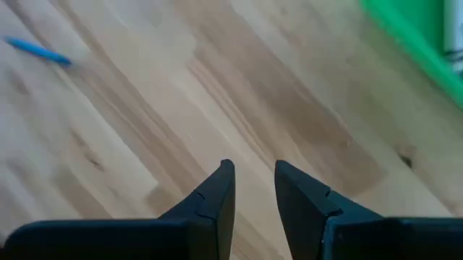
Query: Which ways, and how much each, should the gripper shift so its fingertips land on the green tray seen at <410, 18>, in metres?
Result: right: 0.094 m / up: 0.070 m / forward: 0.059 m
